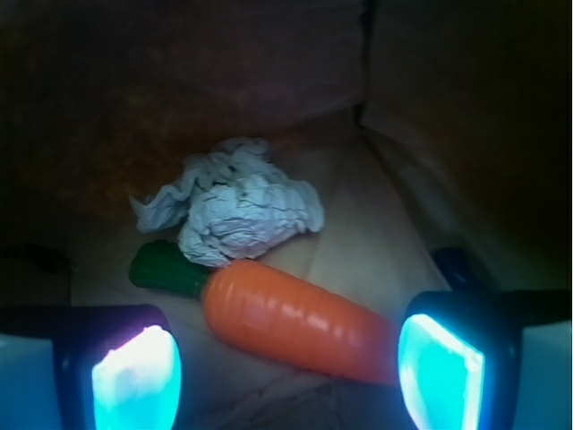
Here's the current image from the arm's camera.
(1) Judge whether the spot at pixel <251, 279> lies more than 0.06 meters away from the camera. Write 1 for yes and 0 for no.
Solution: 1
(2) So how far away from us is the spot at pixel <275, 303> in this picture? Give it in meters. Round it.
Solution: 0.10
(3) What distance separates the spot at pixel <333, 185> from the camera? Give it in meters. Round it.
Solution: 0.13
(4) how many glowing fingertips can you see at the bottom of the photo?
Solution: two
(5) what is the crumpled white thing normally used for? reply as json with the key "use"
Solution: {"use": "wiping or cleaning up"}
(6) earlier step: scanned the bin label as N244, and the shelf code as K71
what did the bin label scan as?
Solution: N244
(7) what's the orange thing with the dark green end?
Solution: it's a toy carrot.
